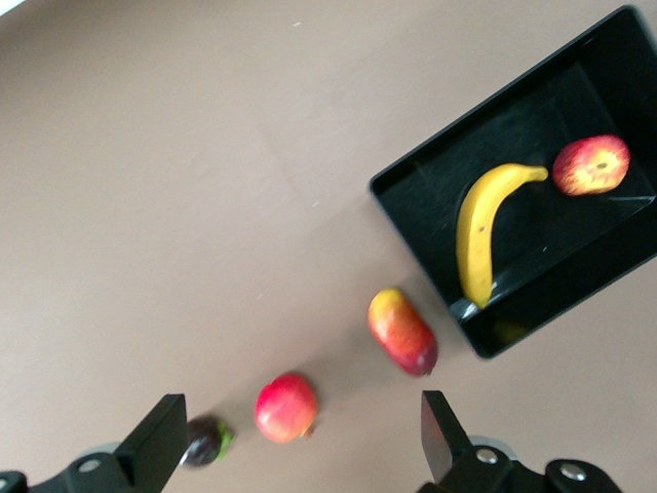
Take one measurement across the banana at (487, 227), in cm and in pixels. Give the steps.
Actual span ≈ 16.2 cm
Edges: (461, 283), (517, 164)
Apparent span = √((517 - 461)² + (283 - 164)²) = 132 px
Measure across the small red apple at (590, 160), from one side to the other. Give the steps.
Actual span ≈ 6.3 cm
Edges: (588, 138), (593, 193)
Apparent span = √((593 - 588)² + (193 - 138)²) = 55 px
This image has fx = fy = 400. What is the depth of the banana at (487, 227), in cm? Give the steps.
Distance from the camera = focal length · actual span / apparent span = 400 · 16.2 / 132 = 49.1 cm
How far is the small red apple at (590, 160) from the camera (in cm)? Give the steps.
Distance from the camera = focal length · actual span / apparent span = 400 · 6.3 / 55 = 45.8 cm
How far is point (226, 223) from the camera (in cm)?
52.7
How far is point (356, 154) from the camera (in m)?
0.51
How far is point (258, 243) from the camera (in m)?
0.53
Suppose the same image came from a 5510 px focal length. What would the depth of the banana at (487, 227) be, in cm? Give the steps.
Distance from the camera = focal length · actual span / apparent span = 5510 · 16.2 / 132 = 676.2 cm
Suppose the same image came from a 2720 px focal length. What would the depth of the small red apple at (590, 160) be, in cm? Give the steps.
Distance from the camera = focal length · actual span / apparent span = 2720 · 6.3 / 55 = 311.6 cm
